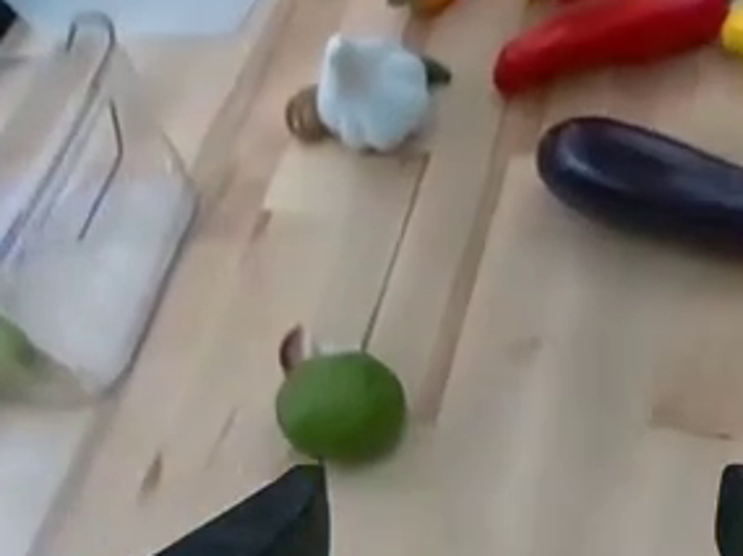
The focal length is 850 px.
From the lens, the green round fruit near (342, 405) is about thirty-four centimetres away.
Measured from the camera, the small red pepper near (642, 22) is forty-two centimetres away.
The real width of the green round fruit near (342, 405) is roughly five centimetres.
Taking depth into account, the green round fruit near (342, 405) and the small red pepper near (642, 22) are twenty-five centimetres apart.
